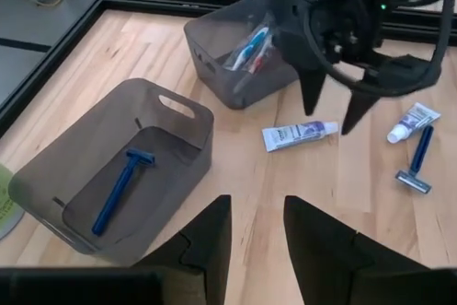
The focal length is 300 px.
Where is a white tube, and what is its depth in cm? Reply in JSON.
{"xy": [281, 137], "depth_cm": 40.7}
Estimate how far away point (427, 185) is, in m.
0.356
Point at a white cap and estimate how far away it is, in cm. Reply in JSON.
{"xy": [398, 134], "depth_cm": 39.6}
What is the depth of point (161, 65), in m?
0.512
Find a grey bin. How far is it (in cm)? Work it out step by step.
Location: (61, 187)
Edges: (72, 126), (178, 207)
Size in the image = sqrt((178 - 72)**2 + (207 - 126)**2) = 133 px
Real size ~ 15.1 cm
Depth = focal length * real size / size in the image = 300 * 15.1 / 133 = 34.1 cm
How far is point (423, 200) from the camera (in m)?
0.362
